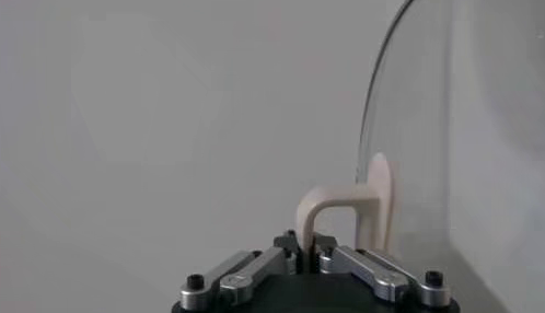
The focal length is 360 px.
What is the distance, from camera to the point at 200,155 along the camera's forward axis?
62.9cm

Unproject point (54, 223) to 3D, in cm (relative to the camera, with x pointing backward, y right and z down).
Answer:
(-68.7, -41.1, 12.7)

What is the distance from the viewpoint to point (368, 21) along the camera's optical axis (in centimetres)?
55.3

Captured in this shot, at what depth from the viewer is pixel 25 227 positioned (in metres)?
0.695

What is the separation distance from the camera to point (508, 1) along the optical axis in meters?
0.387

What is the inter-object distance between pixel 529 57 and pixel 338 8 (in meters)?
0.281

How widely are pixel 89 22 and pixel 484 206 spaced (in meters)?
0.660

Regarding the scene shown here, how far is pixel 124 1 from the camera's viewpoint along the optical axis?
570 millimetres

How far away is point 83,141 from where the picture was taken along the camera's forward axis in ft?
2.100

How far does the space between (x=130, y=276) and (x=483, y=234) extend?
62.1 cm

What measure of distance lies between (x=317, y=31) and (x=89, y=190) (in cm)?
49.2

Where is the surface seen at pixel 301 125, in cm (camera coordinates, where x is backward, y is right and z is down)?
(-60.2, 4.9, -5.2)

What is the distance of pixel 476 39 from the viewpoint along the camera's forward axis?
46.1 cm

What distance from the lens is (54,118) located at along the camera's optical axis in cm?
63.3

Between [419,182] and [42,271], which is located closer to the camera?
[419,182]

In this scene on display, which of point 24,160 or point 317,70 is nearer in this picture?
point 317,70
